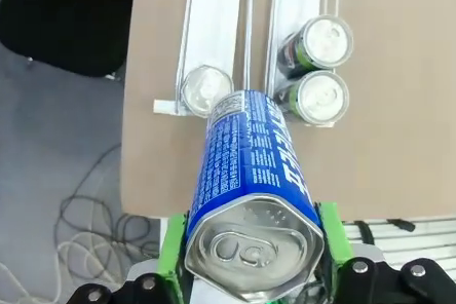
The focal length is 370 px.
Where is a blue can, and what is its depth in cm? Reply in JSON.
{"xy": [255, 243], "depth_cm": 12.7}
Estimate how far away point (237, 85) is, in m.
0.501
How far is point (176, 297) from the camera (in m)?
0.111
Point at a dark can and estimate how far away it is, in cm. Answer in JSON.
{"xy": [321, 44], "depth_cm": 36.5}
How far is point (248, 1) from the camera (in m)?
0.500
